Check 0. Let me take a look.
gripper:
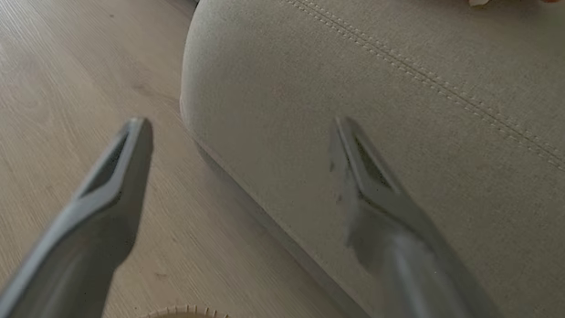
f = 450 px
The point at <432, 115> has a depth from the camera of 342 mm.
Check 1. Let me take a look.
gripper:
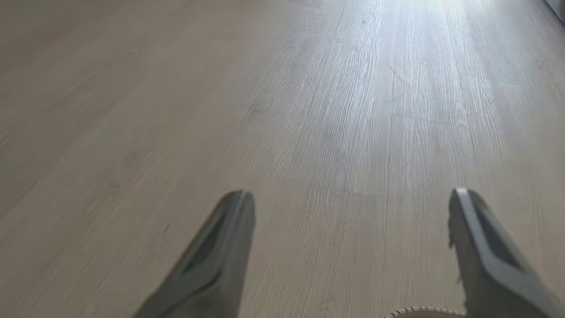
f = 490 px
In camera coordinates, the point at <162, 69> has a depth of 1194 mm.
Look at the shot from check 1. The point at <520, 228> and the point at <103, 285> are 662 mm apart.
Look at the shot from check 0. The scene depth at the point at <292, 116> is 417 mm.
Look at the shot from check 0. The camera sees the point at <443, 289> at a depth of 76 mm.
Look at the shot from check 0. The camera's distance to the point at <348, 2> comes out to 381 mm.
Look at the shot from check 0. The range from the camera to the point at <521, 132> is 323 mm.
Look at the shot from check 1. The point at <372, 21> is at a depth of 1593 mm.
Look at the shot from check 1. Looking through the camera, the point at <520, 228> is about 813 mm away.
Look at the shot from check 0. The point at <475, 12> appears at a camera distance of 375 mm.
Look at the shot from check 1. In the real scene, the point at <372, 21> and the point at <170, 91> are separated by 781 mm, point to point.
